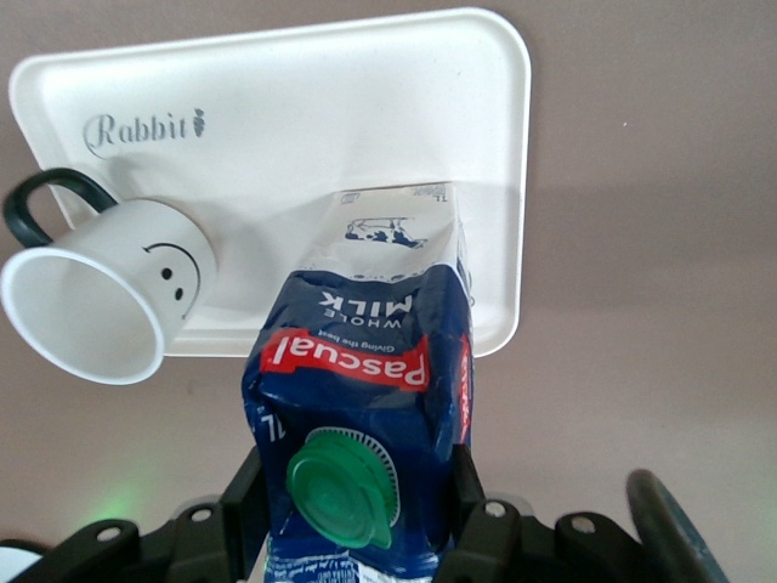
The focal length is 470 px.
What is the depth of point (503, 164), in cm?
27.1
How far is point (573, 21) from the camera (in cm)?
23.3
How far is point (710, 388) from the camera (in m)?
0.343
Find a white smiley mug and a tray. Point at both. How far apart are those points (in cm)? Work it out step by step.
White smiley mug: pixel (98, 298), depth ≈ 30.0 cm
Tray: pixel (238, 130), depth ≈ 28.1 cm
Offset across the image ≈ 14.0 cm
Depth offset = 30.0 - 28.1 = 1.9 cm
Straight-line distance = √(offset across the image² + depth offset²) = √(14.0² + 1.9²) = 14.1 cm
